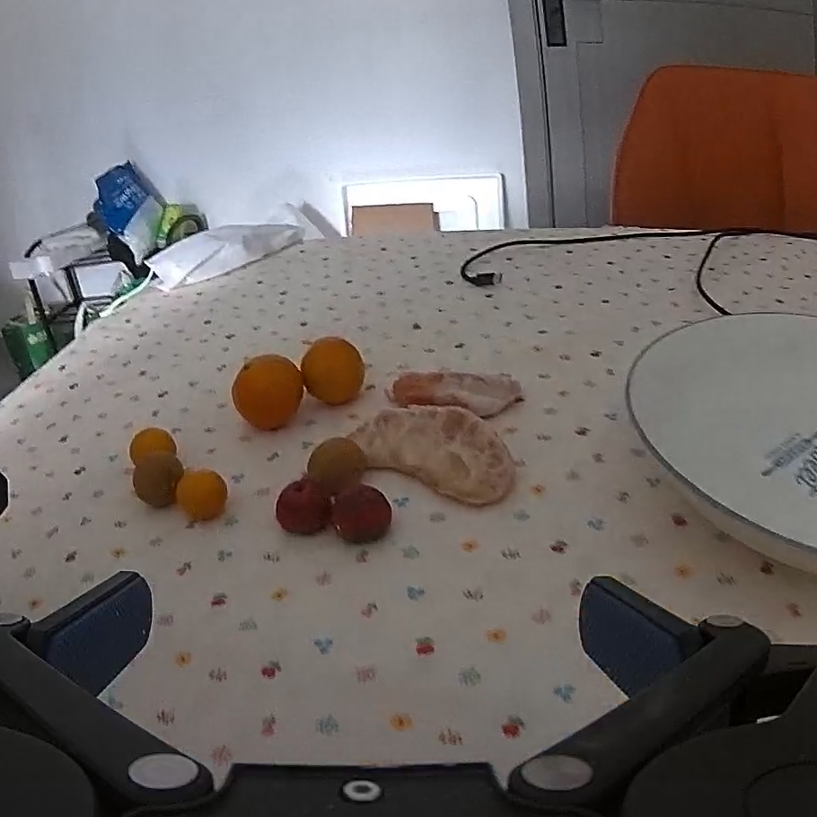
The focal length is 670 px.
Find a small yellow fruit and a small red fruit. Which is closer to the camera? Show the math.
Small yellow fruit: at (151, 439), depth ≈ 34.6 cm
Small red fruit: at (300, 513), depth ≈ 29.1 cm
Comparison: 29.1 < 34.6
Answer: small red fruit
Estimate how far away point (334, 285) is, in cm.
56.5
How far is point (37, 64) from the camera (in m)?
1.828
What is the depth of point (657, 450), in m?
0.242
